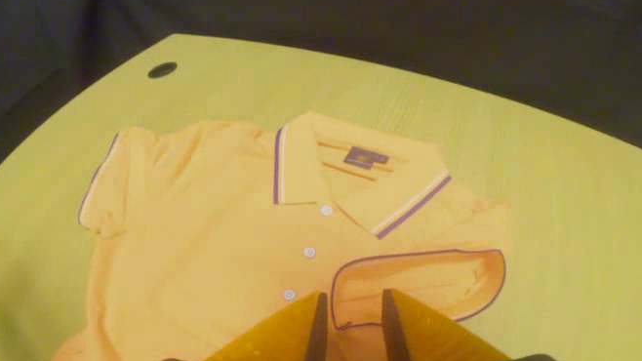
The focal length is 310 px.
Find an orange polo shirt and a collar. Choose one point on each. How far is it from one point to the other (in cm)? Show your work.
Orange polo shirt: at (245, 219), depth ~ 24.4 cm
Collar: at (383, 204), depth ~ 26.4 cm
Offset across the image ~ 11.6 cm
Depth offset = 26.4 - 24.4 = 2.0 cm
Total distance = sqrt(offset across the image**2 + depth offset**2) = sqrt(11.6**2 + 2.0**2) = 11.8 cm
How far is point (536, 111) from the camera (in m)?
0.405
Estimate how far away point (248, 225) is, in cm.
23.9
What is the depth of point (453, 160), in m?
0.320
